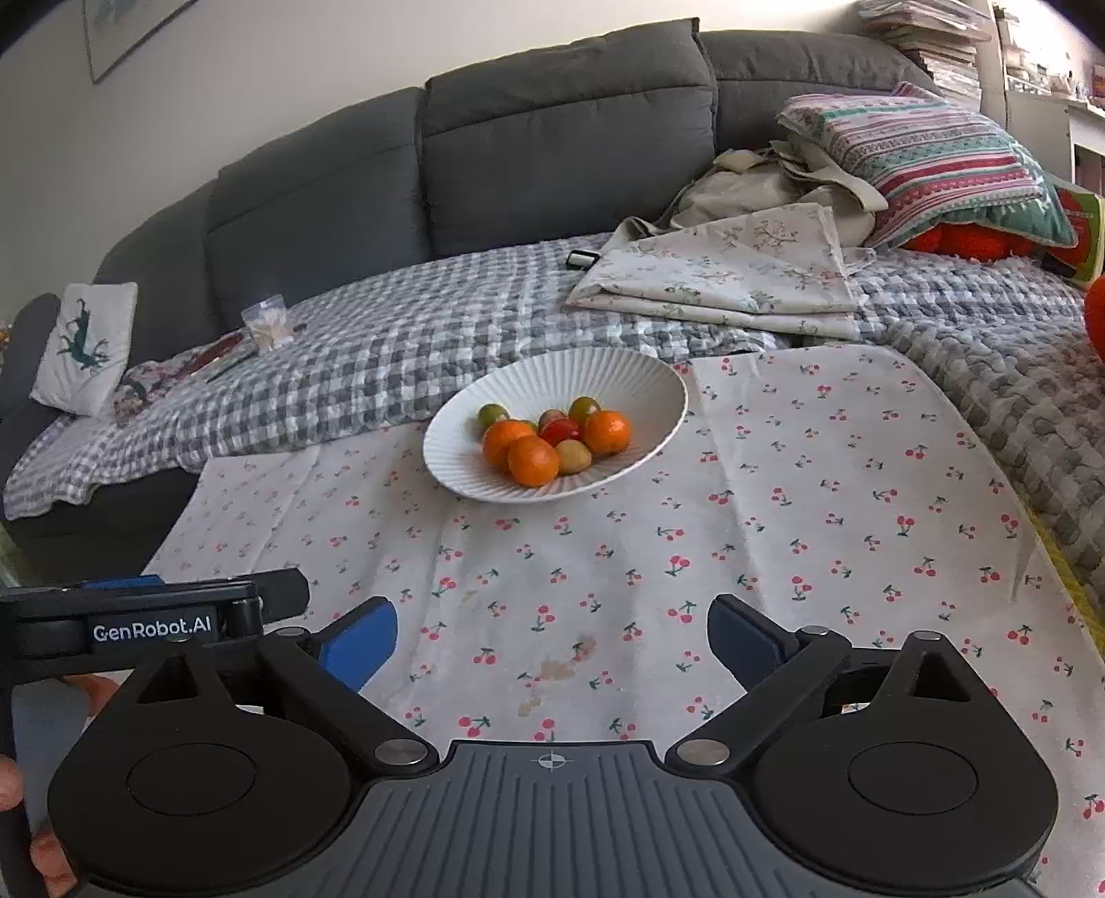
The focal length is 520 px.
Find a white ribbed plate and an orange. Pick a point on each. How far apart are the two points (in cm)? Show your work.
White ribbed plate: at (627, 381), depth: about 44.8 cm
Orange: at (531, 459), depth: about 35.0 cm
Gap in the image plane: about 10.8 cm
Depth gap = 44.8 - 35.0 = 9.8 cm
Straight-line distance = sqrt(gap in the image plane^2 + depth gap^2) = sqrt(10.8^2 + 9.8^2) = 14.6 cm
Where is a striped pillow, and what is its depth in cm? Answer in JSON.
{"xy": [938, 160], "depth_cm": 42.1}
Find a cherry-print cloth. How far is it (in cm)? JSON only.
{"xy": [819, 484], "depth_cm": 33.0}
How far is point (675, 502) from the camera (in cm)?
35.7
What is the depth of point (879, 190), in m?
0.48
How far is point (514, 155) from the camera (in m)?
0.83
